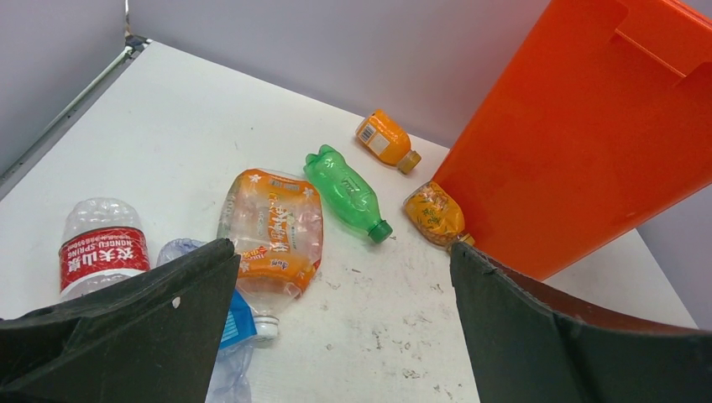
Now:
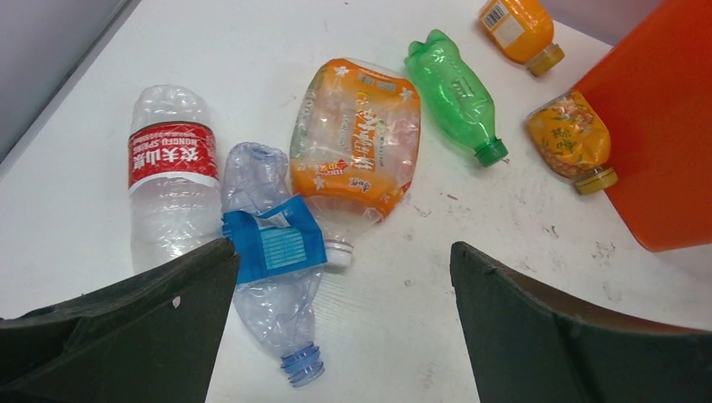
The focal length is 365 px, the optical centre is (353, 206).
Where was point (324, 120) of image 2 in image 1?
[244, 216]
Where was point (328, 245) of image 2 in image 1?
[257, 320]
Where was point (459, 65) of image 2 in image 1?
[346, 168]
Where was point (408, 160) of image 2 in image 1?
[316, 242]
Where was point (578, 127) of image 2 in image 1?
[439, 206]
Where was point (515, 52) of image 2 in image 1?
[387, 158]
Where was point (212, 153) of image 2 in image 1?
[145, 251]
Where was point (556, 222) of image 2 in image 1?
[439, 281]
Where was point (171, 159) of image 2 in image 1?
[108, 259]
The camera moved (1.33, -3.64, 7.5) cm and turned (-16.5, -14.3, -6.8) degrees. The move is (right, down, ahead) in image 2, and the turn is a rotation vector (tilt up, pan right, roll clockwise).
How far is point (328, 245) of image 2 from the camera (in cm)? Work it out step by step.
In image 1: (257, 320)
Lens distortion: small
Corrected for the turn = (257, 320) rotated by (16.5, 14.3, 6.8) degrees = (347, 203)
Shift in y = 203 - 245 = -42 px
Pixels from centre = 203 - 206 = -3 px
Depth = (focal length * move down - pixels from centre * move ahead) / shift = (365 * (-3.64) - (-3) * 7.5) / (-42) = (-1328.6 - (-22.5)) / (-42) = -1306.1 / (-42) = 31.1 cm
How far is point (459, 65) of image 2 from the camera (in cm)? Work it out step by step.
In image 1: (346, 168)
Lens distortion: small
Corrected for the turn = (346, 168) rotated by (16.5, 14.3, 6.8) degrees = (454, 57)
Shift in y = 57 - 65 = -8 px, too small to triangulate
Depth by eye ≈ 38.6 cm
